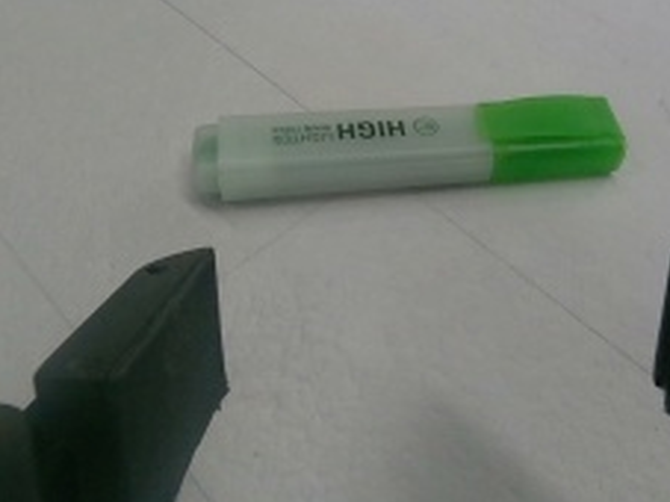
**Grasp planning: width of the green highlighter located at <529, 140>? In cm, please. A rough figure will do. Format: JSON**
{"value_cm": 2}

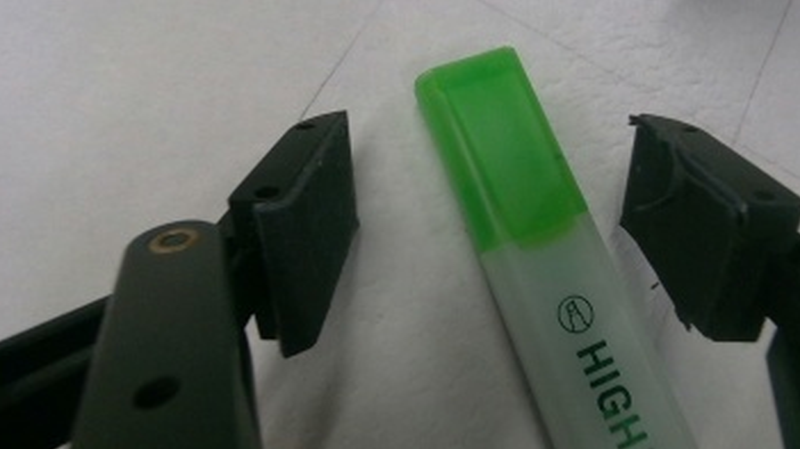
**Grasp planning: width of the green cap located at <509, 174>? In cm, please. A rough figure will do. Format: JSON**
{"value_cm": 2}

